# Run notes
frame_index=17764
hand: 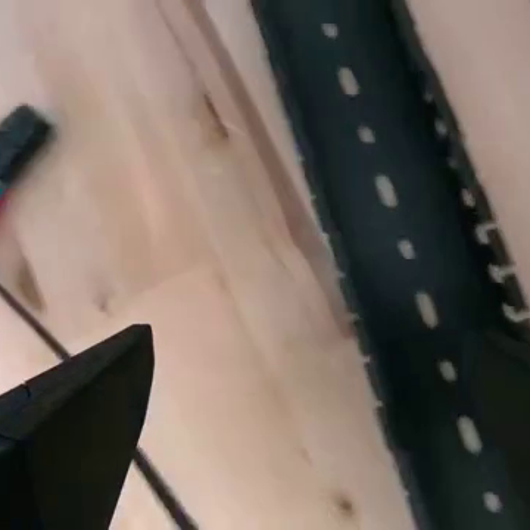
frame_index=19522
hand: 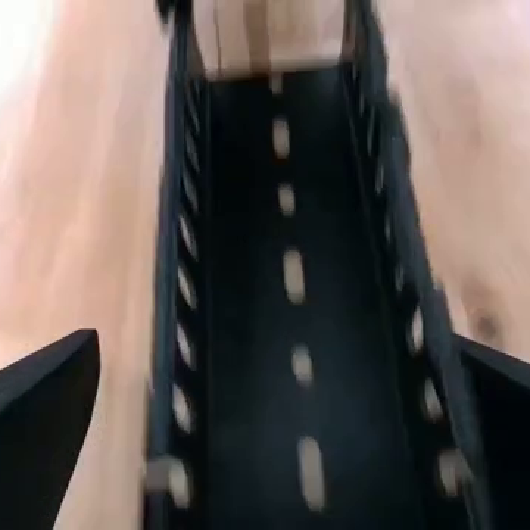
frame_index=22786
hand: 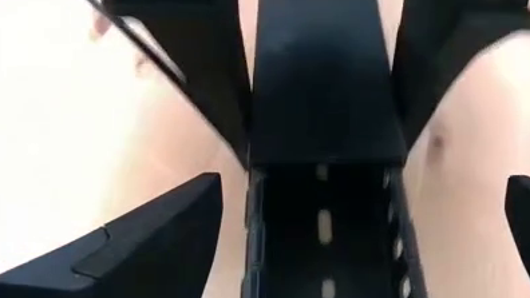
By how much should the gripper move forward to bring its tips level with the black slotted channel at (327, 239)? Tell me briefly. 23 millimeters or so.
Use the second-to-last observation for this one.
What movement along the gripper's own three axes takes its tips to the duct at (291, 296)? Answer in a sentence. It needs 7 millimeters to the right, 5 millimeters up and 22 millimeters forward.
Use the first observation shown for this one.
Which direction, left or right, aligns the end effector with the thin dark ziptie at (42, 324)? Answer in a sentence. That's left.
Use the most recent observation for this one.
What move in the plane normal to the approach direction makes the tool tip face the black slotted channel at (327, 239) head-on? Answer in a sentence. Move 11 millimeters to the left and 29 millimeters down to align with the black slotted channel at (327, 239).
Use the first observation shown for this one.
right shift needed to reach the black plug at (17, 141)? No
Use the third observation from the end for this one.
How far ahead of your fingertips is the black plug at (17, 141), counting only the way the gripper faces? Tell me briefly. Roughly 134 millimeters ahead of the tips.
